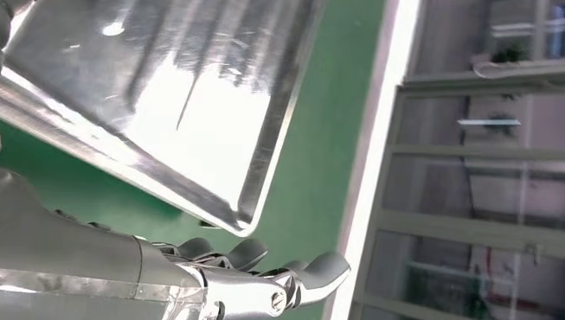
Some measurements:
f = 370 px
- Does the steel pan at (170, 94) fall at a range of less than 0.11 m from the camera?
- no
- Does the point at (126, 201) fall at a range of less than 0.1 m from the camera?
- no
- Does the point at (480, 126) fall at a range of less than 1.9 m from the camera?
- no
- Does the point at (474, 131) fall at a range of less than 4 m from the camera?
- yes
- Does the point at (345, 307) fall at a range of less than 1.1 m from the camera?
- no
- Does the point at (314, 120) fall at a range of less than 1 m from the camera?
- yes
